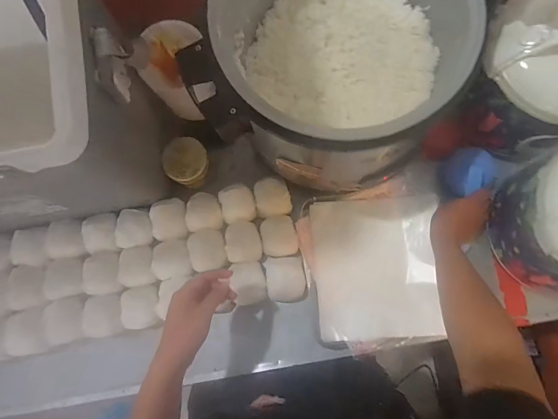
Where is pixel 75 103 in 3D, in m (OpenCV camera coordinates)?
(-0.238, -0.125, 0.437)

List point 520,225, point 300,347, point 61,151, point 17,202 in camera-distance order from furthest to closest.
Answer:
point 300,347
point 17,202
point 520,225
point 61,151

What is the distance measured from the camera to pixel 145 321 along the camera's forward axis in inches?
26.96

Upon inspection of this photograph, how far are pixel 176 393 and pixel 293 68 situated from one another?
54.1 centimetres

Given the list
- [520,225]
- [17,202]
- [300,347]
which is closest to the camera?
[520,225]

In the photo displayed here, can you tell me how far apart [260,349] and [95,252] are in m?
0.370

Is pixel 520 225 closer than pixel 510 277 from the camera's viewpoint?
Yes

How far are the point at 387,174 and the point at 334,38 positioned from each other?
10.29 inches

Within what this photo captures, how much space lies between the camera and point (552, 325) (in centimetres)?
121.2

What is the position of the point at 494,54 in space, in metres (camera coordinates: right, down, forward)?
(0.344, -0.246, 0.535)

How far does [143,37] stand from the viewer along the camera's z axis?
629 mm

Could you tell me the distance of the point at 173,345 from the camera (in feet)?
1.586

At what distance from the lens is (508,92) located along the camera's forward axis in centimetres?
54.6

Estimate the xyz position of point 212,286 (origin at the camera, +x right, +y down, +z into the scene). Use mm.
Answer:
(-97, 114, 532)

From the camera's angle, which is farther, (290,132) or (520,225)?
(520,225)

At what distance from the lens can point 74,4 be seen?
47.9cm

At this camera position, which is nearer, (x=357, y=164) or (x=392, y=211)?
(x=357, y=164)

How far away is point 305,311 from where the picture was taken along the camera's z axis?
0.705 meters

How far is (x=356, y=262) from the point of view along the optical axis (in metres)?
0.700

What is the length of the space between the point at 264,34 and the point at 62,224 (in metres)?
0.517

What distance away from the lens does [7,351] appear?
68.5 centimetres

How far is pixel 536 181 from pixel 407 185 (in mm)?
226

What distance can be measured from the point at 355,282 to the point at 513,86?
44.8cm
